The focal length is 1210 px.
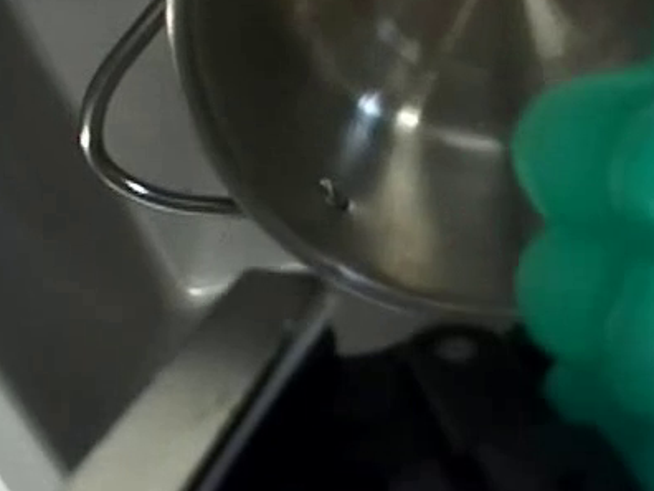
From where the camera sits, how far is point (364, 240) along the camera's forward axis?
0.857ft

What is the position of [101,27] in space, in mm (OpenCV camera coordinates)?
(-55, -55, 306)

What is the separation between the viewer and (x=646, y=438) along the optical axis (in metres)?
0.103

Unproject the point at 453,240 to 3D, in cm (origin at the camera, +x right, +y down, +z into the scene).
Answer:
(2.8, -0.1, 26.3)

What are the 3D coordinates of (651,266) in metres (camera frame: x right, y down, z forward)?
(0.030, 0.002, 0.111)

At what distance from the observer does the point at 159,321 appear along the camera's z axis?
1.105 feet

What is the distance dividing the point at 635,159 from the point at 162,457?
49mm

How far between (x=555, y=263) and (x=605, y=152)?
1.3 centimetres

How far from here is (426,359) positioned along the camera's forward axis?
12.2 cm

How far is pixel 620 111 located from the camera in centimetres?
11.7

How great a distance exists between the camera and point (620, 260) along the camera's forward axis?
4.52 inches

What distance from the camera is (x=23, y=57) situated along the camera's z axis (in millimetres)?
309

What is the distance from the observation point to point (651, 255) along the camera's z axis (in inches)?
4.38

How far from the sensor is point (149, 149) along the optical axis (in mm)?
299

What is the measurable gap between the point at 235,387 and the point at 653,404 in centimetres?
3.8
